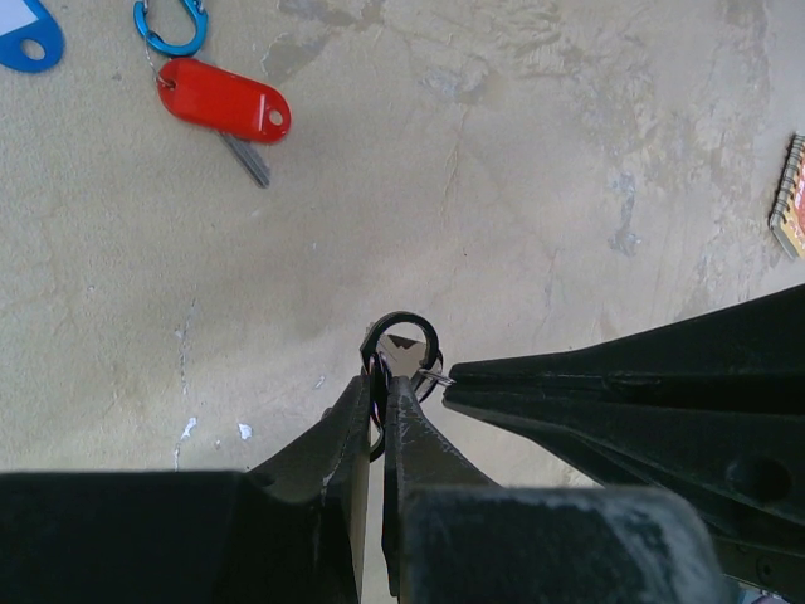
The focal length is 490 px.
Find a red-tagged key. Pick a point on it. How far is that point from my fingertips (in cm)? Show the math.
Where the fingertips would meet: pixel (381, 388), depth ≈ 14.8 cm
Red-tagged key: pixel (205, 95), depth ≈ 17.5 cm
Ahead = object depth − fingertip depth = 17.5 − 14.8 = 2.7 cm
Right of the fingertips ≈ -6.5 cm
Down from the fingertips ≈ -10.1 cm
Straight-line distance = √(ahead² + right² + down²) = √(2.7² + (-6.5)² + (-10.1)²) = 12.3 cm
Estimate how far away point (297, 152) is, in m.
0.201
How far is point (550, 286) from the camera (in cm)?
29.6
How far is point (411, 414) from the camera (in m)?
0.108
